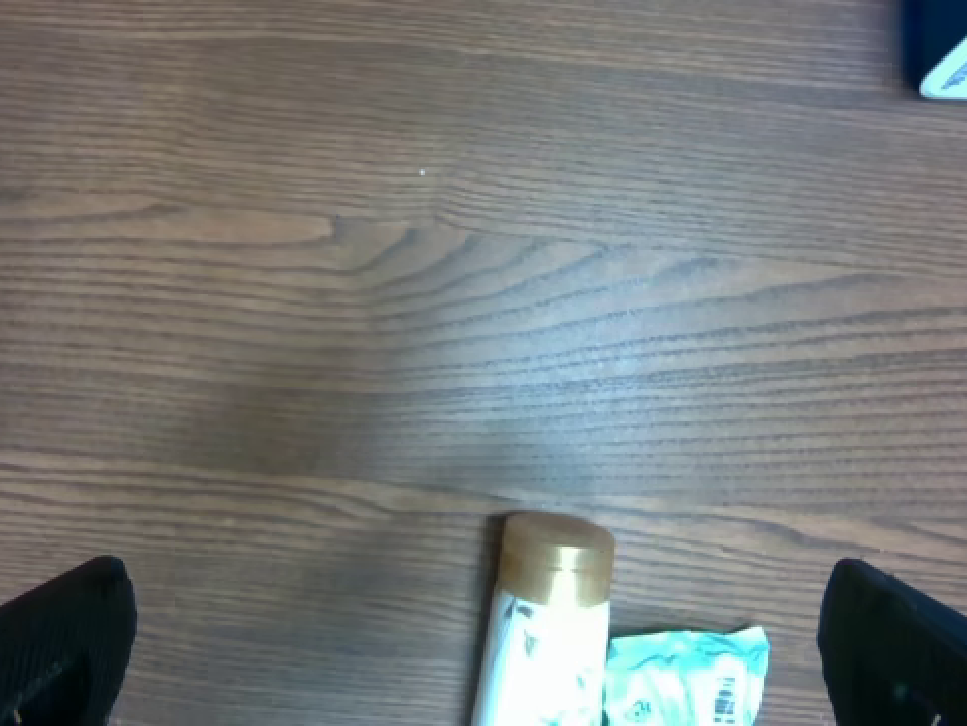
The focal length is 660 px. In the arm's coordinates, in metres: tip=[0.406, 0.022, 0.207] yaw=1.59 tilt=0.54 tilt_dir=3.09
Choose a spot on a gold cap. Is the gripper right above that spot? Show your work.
Gold cap: at (557, 551)
Where the gripper would land: (445, 475)
Offset right in the picture ~ 0.044 m
Offset up in the picture ~ -0.027 m
Picture right, in the arm's axes = (cos(yaw), sin(yaw)) = (cos(1.59), sin(1.59)) = (-0.019, 1.000)
Picture up, in the arm's axes = (-sin(yaw), cos(yaw)) = (-1.000, -0.019)
Move = offset right * picture right + offset up * picture up = 0.044 * (-0.019, 1.000) + (-0.027) * (-1.000, -0.019) = (0.026, 0.045) m
New position = tip + move = (0.406, 0.022) + (0.026, 0.045) = (0.432, 0.067) m
Length of the move = sqrt(0.026**2 + 0.045**2) = 0.052 m
Lined up (within 0.02 m)? 0.052 >= 0.02, so no
